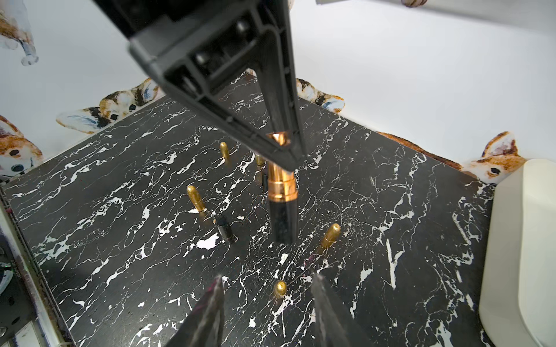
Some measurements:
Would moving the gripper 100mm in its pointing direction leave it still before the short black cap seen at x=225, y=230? yes
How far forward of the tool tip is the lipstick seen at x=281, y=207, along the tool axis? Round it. Roughly 3cm.
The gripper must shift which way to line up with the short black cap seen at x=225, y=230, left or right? I'd say left.
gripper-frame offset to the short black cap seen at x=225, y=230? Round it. It's 7cm to the left, 13cm down and 18cm forward.
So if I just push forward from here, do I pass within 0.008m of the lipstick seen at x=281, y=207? no
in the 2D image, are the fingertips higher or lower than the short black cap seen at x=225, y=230 The fingertips are lower in the 2D image.
